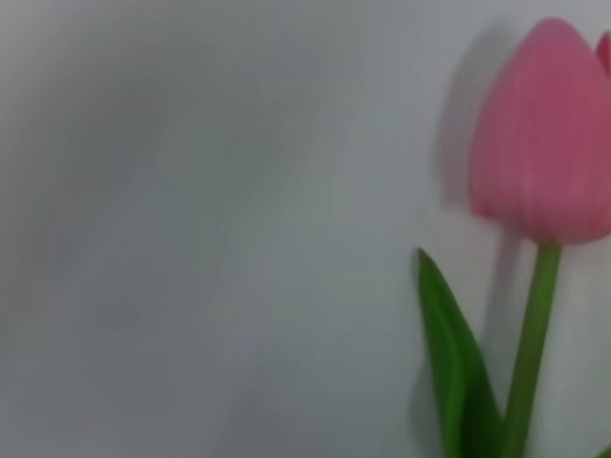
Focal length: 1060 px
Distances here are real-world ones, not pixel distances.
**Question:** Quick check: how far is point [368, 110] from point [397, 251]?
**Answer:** My estimate is 3.3 cm.

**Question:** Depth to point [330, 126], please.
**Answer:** It's roughly 24.4 cm from the lens.

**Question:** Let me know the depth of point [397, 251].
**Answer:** The depth is 24.2 cm.

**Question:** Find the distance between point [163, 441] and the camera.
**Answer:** It's roughly 22.8 cm from the lens.

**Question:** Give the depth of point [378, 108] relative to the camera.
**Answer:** That's 24.6 cm.

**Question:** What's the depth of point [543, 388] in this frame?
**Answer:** The camera is 24.3 cm from point [543, 388].

